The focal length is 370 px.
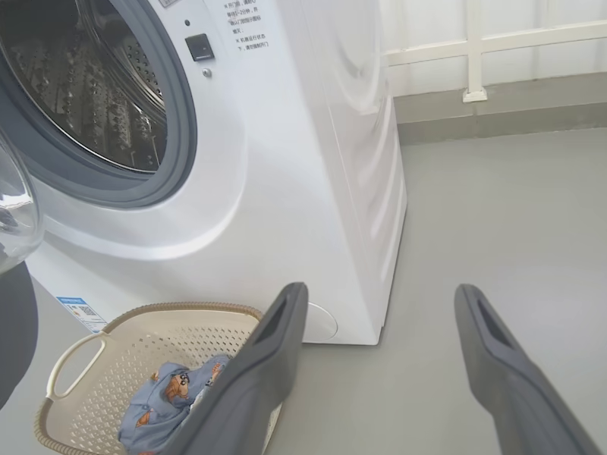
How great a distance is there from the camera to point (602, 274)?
1.854 ft

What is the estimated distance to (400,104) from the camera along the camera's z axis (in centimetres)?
130.1

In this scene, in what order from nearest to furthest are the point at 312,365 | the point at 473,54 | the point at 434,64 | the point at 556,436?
the point at 556,436 < the point at 312,365 < the point at 473,54 < the point at 434,64

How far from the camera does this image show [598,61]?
1.109 metres

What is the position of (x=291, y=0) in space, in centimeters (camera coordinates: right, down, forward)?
(-0.8, -19.6, 34.8)

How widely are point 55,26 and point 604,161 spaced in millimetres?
1127

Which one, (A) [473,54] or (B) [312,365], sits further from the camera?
(A) [473,54]

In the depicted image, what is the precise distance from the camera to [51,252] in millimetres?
662

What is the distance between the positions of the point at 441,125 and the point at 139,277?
0.927 metres

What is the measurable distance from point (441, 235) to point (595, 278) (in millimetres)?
308

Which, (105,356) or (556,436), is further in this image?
(105,356)

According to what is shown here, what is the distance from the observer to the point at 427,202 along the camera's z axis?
0.908 m

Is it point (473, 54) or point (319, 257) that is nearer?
point (319, 257)

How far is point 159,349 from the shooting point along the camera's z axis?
671 millimetres

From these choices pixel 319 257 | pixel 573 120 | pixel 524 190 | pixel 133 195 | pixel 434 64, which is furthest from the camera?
pixel 434 64

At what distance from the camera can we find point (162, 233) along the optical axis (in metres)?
0.578

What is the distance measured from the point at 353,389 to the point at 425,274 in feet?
0.900

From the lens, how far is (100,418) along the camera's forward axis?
580 mm

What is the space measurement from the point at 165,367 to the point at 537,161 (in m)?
0.956

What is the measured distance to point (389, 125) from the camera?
72.3 cm

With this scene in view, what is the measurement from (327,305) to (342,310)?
2.4 cm

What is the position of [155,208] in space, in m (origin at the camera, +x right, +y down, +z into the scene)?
(-0.196, -0.024, 0.554)

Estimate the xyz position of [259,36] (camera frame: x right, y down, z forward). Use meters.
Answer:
(-0.036, -0.164, 0.350)
